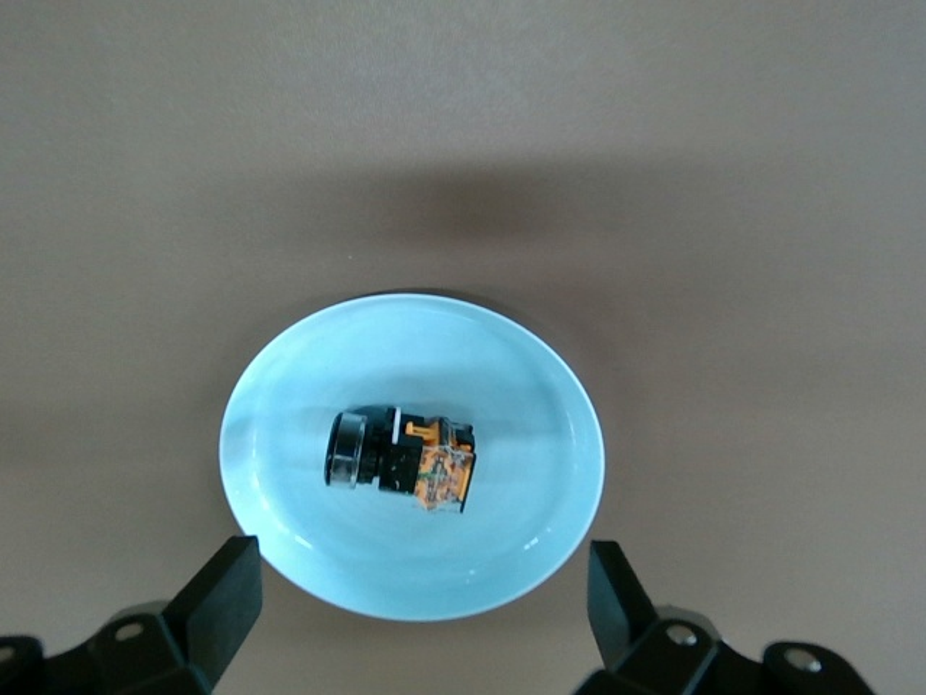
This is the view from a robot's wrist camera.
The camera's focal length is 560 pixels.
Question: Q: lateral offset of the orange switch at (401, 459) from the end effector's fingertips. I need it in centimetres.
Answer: 1.8 to the left

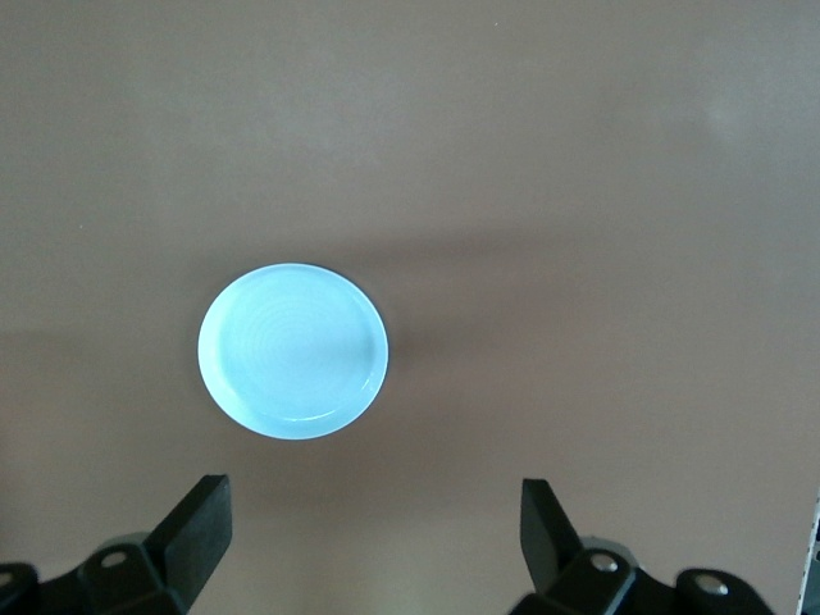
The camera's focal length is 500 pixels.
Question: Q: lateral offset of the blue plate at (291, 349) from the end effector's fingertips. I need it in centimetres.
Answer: 11.0 to the left

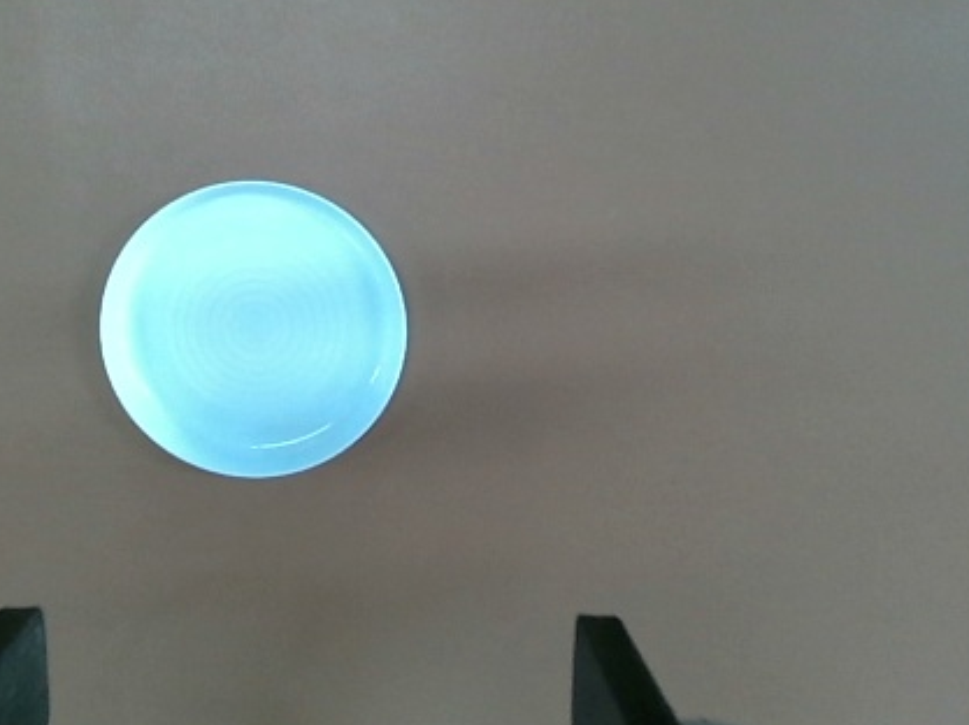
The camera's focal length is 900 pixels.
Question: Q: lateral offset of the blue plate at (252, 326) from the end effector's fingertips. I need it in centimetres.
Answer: 6.3 to the left

